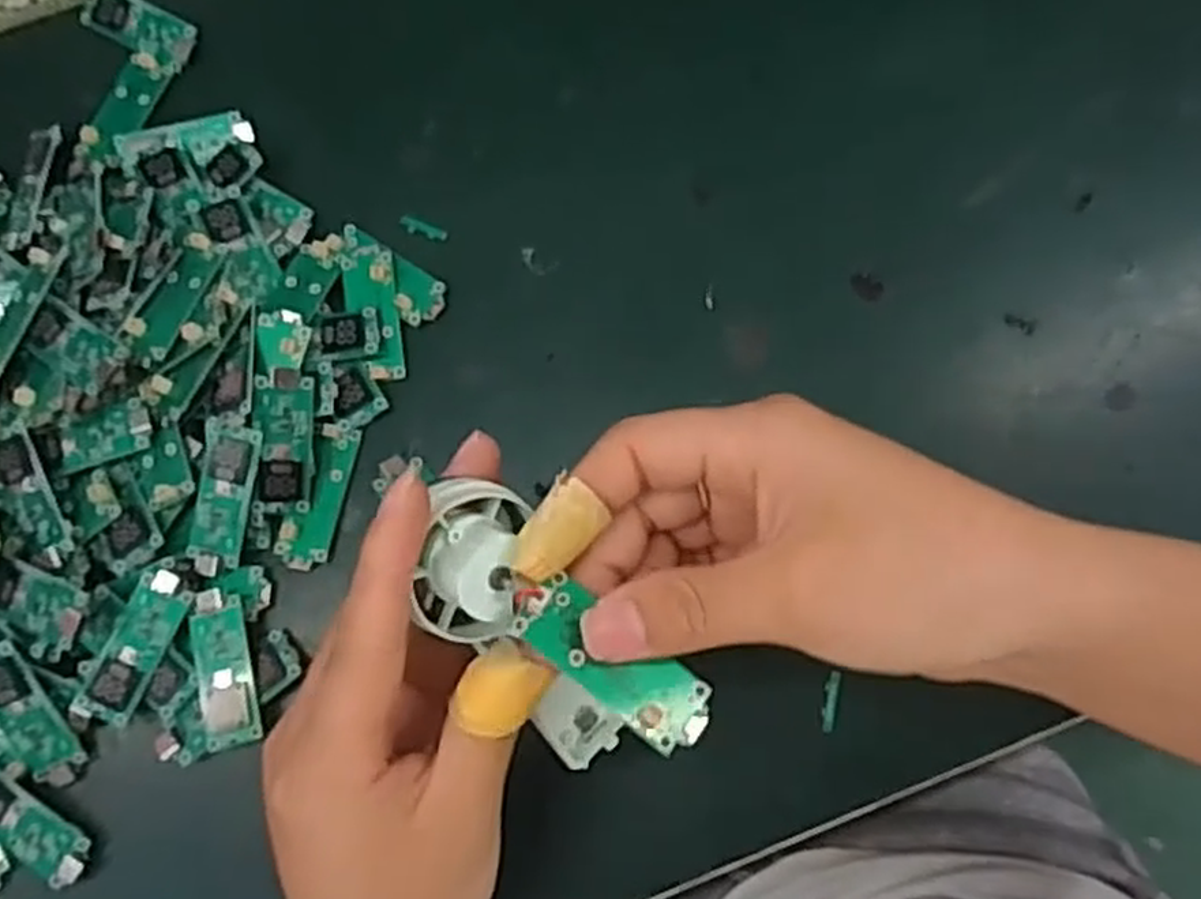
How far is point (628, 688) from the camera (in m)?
0.226
